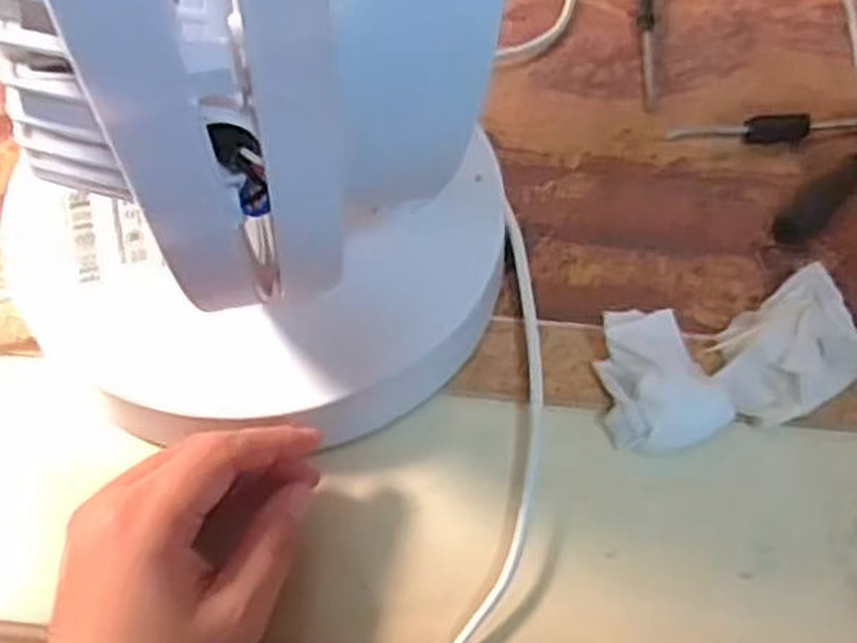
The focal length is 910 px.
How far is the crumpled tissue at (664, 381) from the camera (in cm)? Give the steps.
Opposite edges: (664, 308), (664, 453)
Actual span ≈ 6.1 cm
Span in the image = 453 - 308 = 145 px
Distance from the camera = focal length * actual span / span in the image = 910 * 6.1 / 145 = 38.3 cm
